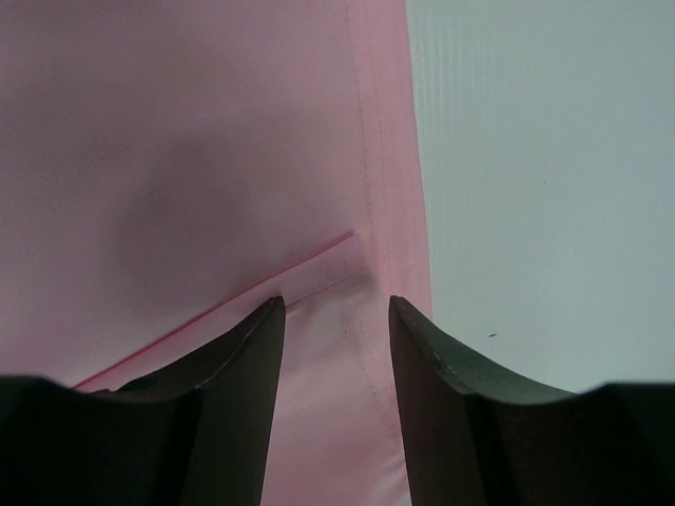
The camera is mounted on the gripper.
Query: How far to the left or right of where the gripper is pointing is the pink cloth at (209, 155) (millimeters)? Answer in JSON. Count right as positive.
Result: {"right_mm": -39}
